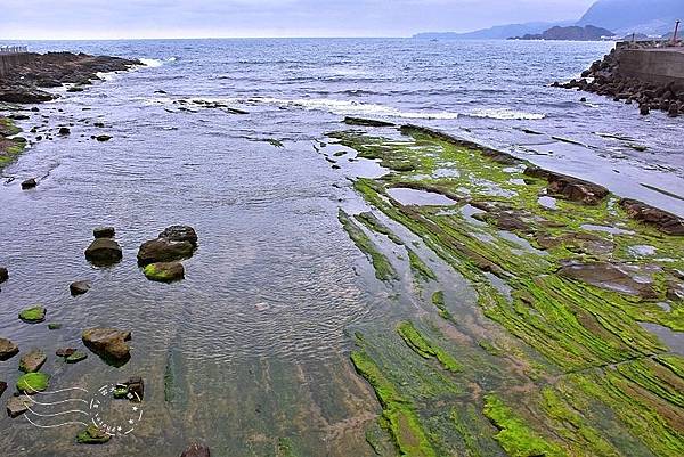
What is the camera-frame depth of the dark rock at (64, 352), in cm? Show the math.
Edge pixels: (55, 353), (76, 350)
True size parallel to the image plane: about 33.2 cm
Apparent size = sqrt((76 - 55)^2 + (353 - 350)^2) = 21 px
Focal length: about 550 px
Distance = focal length * true size / apparent size = 550 * 33.2 / 21 = 869.5 cm
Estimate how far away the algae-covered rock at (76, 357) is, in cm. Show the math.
Edge pixels: (66, 362), (86, 353)
True size parallel to the image plane: about 33.9 cm
Apparent size = sqrt((86 - 66)^2 + (362 - 353)^2) = 22 px
Distance = focal length * true size / apparent size = 550 * 33.9 / 22 = 847.5 cm
